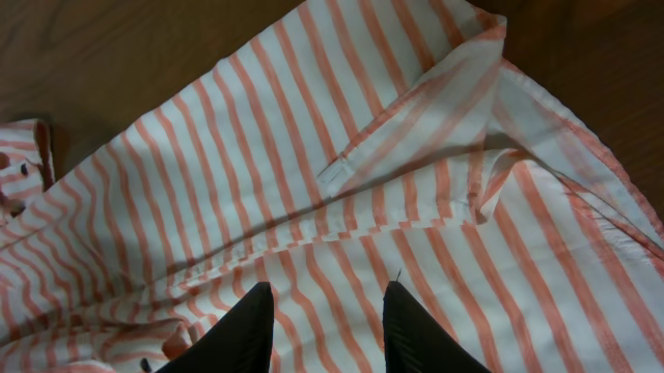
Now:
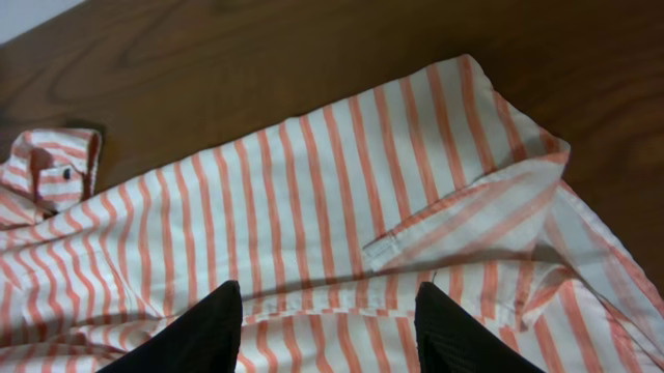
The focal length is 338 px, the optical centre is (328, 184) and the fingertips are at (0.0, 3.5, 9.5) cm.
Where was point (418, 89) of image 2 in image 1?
out of view
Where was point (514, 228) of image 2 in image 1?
[460, 121]
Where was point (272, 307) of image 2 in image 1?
[240, 252]
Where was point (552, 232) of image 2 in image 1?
[501, 117]
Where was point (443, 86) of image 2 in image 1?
out of view
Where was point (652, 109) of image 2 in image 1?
out of view
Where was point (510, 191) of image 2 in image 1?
[452, 82]
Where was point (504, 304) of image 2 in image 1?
[458, 199]
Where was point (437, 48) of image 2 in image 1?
out of view
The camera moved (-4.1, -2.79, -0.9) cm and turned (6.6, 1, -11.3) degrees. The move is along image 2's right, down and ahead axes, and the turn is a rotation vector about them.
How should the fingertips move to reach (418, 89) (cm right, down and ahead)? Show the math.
Same point in image 1: out of view, so can't triangulate
Depth by eye ≈ 26.3 cm
Right of the camera = (x - centre x) × depth / focal length = (418 - 328) × 26.3 / 338 = 7.0 cm
Down from the camera = (y - centre y) × depth / focal length = (89 - 184) × 26.3 / 338 = -7.4 cm
Offset = (right, down, depth) - fingertips = (7.0, -7.4, 26.3) - (0.0, 3.5, 9.5) = (7.0, -10.9, 16.8) cm
Between the fingers? no
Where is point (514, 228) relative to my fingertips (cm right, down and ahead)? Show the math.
Same point in image 1: (460, 121)
Lens distortion: small
Without the rotation = (460, 121) rotated by (-6.6, -1, 11.3) degrees = (458, 187)
Parallax in x = 458 - 514 = -56 px
Pixels from centre = 458 - 328 = 130 px
Depth = (focal length × move right - pixels from centre × move ahead) / parallax = (338 × (-4.1) - 130 × (-0.9)) / (-56) = (-1385.8 - (-117)) / (-56) = -1268.8 / (-56) = 22.7 cm
Right of the camera = (x - centre x) × depth / focal length = (514 - 328) × 22.7 / 338 = 12.5 cm
Down from the camera = (y - centre y) × depth / focal length = (228 - 184) × 22.7 / 338 = 3.0 cm
Offset = (right, down, depth) - fingertips = (12.5, 3.0, 22.7) - (0.0, 3.5, 9.5) = (12.5, -0.5, 13.2) cm
Between the fingers? no
